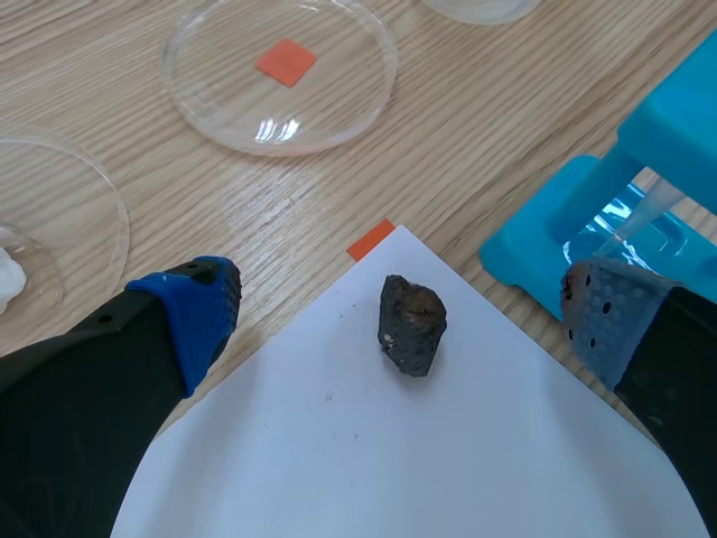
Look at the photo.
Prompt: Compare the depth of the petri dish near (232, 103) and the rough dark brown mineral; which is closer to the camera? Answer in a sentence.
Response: Comparing how far the petri dish near (232, 103) and the rough dark brown mineral are from the camera, the nearer is the rough dark brown mineral.

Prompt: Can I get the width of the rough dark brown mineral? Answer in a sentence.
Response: The real width of the rough dark brown mineral is roughly 1.8 centimetres.

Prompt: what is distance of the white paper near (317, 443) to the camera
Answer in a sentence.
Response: In this image, the depth of the white paper near (317, 443) is roughly 12.1 centimetres.

